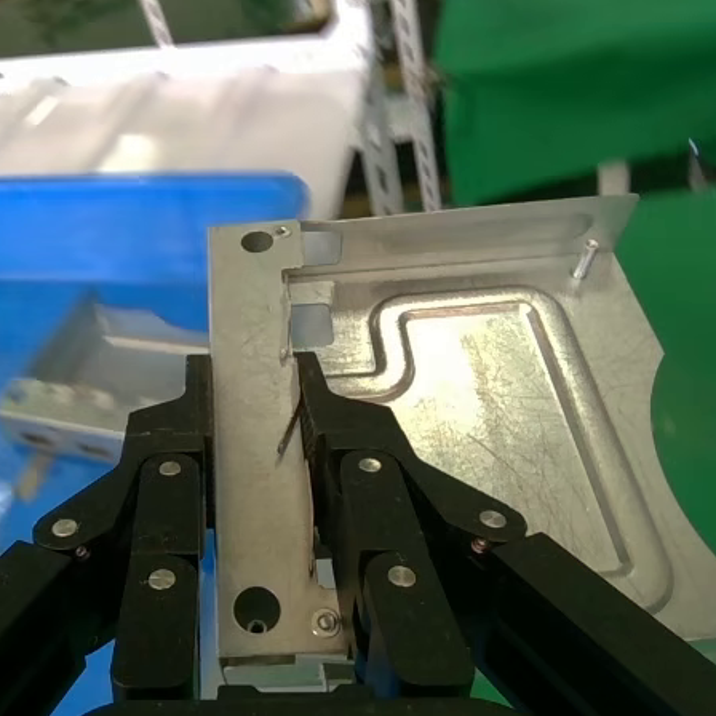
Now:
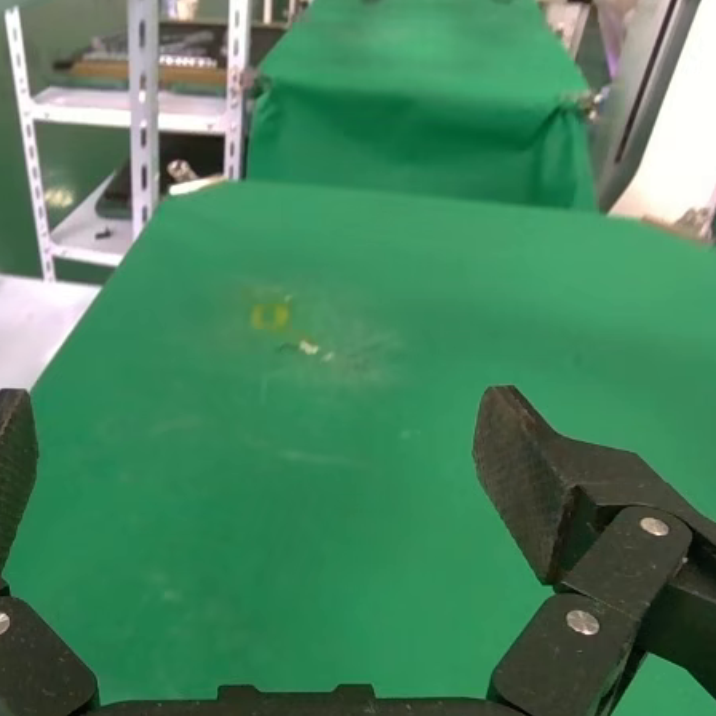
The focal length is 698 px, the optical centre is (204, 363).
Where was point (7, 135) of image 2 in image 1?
hidden
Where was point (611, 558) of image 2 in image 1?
on the gripper
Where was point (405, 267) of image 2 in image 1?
[710, 294]
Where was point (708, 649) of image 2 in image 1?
on the gripper
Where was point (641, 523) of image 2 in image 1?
on the gripper
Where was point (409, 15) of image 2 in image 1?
out of view
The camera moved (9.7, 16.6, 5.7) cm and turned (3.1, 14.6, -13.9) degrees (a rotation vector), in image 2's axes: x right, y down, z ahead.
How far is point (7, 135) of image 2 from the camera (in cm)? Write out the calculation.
Same point in image 1: hidden, so can't triangulate
Depth by eye ≈ 349.1 cm
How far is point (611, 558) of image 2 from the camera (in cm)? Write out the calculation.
Same point in image 1: it moves with the camera, so can't triangulate
Depth by eye ≈ 9.8 cm
